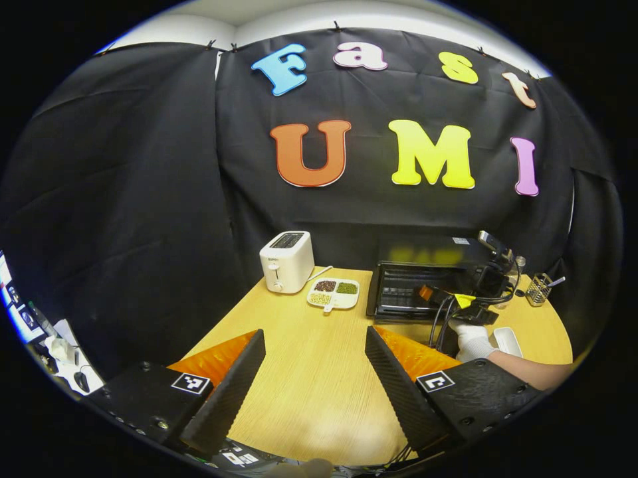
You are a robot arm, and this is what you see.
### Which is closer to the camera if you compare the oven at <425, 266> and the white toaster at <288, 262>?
oven

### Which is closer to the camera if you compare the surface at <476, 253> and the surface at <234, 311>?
surface at <476, 253>

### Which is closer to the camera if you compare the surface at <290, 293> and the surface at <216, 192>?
surface at <290, 293>

